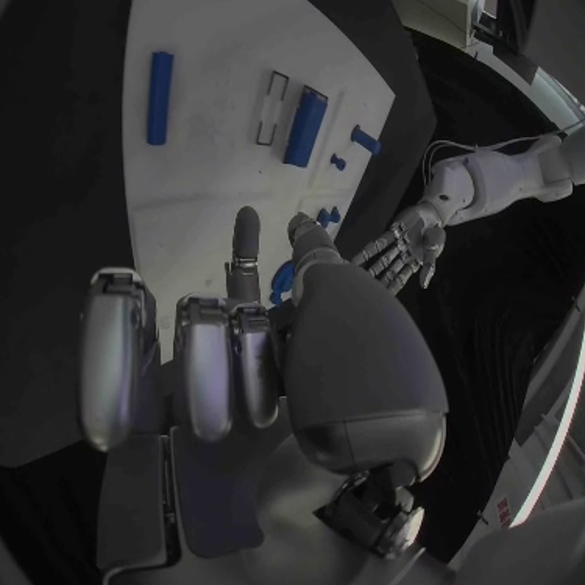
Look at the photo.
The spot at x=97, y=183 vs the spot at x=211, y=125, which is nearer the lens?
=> The spot at x=97, y=183.
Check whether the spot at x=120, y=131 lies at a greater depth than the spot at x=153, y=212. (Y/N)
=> N.
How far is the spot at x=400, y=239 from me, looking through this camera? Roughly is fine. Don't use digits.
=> Thirty-six centimetres.
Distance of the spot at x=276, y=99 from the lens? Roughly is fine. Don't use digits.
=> Sixteen centimetres.
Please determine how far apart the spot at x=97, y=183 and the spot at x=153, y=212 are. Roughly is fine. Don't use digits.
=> Five centimetres.
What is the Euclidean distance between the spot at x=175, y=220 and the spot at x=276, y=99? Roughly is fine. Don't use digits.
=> Thirteen centimetres.
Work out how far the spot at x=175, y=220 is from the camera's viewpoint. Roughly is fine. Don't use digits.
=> Sixteen centimetres.
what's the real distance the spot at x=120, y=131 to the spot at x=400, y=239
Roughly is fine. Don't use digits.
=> Forty-one centimetres.
